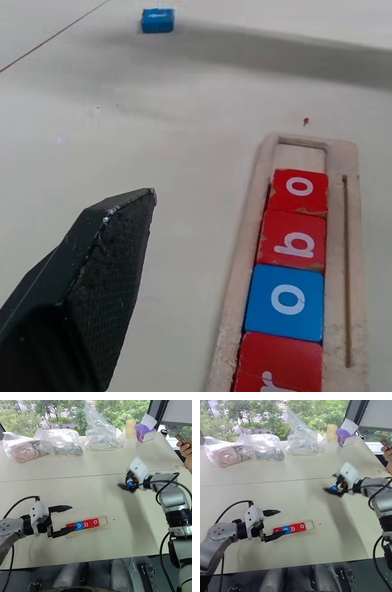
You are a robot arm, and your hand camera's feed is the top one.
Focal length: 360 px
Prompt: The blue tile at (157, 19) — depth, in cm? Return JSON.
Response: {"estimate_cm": 34}

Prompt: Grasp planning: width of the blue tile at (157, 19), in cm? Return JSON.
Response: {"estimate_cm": 3}

